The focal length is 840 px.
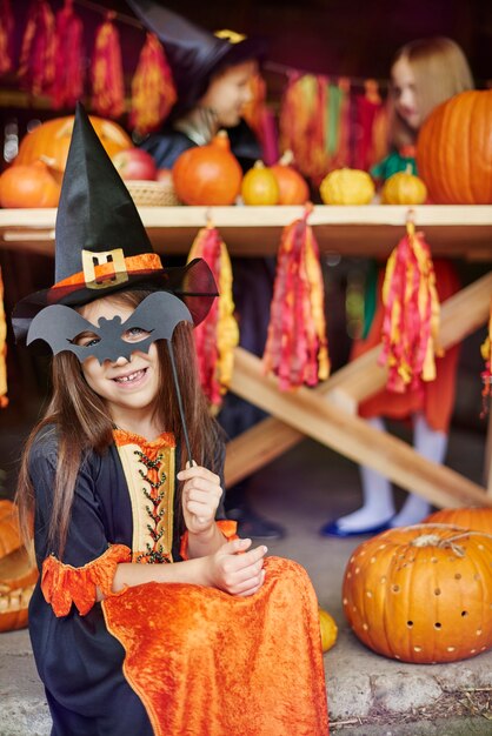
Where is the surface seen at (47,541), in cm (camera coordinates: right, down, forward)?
(-39, 34, 165)

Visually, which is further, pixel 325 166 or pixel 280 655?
pixel 325 166

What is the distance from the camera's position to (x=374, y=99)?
206 inches

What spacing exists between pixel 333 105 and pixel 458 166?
2743mm

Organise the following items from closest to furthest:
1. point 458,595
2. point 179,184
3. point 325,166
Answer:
point 458,595 → point 179,184 → point 325,166

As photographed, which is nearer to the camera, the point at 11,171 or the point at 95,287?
the point at 95,287

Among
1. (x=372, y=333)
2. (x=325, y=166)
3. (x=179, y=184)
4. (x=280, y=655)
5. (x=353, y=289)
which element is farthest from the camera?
(x=353, y=289)

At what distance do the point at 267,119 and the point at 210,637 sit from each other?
419 centimetres

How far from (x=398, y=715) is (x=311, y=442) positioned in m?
3.37

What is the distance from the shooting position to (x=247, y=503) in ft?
11.7

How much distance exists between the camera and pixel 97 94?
15.9 ft

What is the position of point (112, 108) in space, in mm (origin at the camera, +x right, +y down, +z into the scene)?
(-784, -1522, 4898)

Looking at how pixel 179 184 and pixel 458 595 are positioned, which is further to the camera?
pixel 179 184

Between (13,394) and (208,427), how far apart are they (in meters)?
4.24

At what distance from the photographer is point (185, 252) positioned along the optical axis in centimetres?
310

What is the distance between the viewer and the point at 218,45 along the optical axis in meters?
3.05

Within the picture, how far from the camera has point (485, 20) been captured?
18.9 ft

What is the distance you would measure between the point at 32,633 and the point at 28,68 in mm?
3985

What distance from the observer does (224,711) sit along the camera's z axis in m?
1.52

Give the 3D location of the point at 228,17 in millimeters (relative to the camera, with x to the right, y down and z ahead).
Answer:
(-120, -2480, 5895)

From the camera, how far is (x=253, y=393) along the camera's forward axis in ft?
9.76

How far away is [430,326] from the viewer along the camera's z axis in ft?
8.30

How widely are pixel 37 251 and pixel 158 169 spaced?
0.53m
